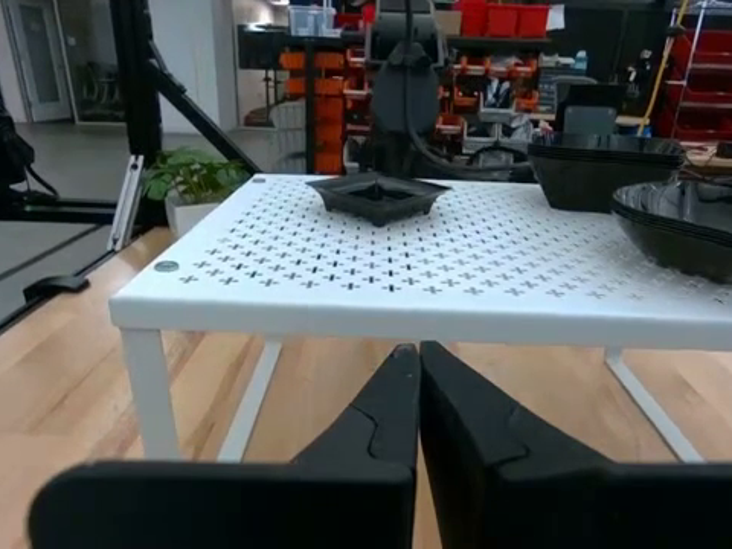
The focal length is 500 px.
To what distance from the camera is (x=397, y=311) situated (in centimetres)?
19.0

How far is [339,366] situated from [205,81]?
146.12 inches

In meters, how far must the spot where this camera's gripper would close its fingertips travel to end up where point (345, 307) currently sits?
0.083

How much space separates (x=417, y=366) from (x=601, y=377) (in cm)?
39.0

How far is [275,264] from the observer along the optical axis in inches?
8.83

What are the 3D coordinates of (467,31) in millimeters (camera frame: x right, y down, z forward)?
(417, -1002, 2032)

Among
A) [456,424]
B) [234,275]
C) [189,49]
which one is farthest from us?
[189,49]

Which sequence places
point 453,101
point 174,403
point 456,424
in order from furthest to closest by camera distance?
point 453,101, point 174,403, point 456,424

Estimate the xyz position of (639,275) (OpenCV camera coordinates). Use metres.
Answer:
(0.128, 0.000, 0.231)

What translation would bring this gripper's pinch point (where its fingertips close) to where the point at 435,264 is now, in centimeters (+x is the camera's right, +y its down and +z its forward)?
(2.3, -2.4, 12.4)

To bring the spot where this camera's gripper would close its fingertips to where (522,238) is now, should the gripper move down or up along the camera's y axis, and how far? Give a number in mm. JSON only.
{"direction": "up", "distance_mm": 39}

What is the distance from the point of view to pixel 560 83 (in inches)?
84.81

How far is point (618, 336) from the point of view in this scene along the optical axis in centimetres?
19.5

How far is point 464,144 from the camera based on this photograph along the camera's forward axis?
81.17 inches

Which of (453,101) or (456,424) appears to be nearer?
(456,424)

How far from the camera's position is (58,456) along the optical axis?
0.316 m

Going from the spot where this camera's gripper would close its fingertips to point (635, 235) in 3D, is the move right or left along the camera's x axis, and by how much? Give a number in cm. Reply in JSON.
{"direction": "right", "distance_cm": 12.2}

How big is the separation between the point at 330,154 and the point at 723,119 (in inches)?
94.02

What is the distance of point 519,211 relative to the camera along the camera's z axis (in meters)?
0.326

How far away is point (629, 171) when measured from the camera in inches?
12.45

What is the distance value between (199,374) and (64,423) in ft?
0.325

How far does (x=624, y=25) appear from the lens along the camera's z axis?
8.847 feet

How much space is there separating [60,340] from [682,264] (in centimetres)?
47.8

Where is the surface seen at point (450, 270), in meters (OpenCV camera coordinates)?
(0.039, -0.002, 0.228)

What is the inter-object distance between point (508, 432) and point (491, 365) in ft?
1.253

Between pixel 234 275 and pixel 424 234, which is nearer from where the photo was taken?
pixel 234 275

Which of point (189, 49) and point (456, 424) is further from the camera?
point (189, 49)
